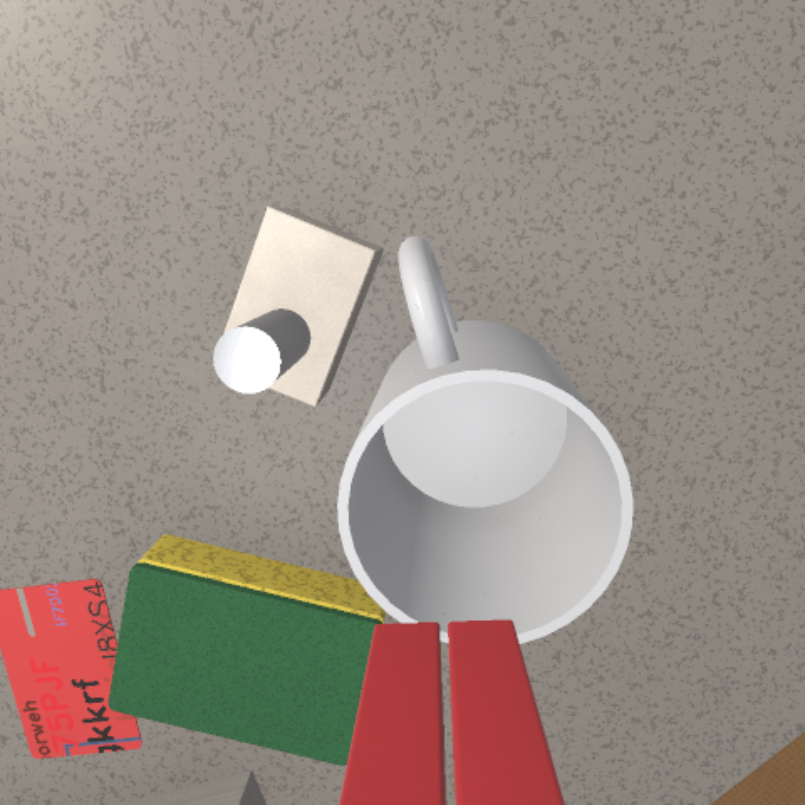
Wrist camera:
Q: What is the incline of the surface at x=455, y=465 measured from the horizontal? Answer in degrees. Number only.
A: 0
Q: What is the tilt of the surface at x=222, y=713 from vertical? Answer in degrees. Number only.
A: 90
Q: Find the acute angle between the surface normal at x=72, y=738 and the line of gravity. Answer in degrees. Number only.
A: 0
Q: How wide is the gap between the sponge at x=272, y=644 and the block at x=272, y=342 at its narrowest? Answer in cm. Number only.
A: 7.9
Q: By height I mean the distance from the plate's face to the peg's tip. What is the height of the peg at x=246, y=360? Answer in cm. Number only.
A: 4.9
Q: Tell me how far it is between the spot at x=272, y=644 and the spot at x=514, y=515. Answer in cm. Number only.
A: 10.8
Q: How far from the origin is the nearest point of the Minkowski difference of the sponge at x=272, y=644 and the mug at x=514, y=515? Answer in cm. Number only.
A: 4.3
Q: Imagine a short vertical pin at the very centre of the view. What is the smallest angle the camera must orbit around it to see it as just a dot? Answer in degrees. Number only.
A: 14
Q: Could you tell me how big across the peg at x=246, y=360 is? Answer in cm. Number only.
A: 2.0
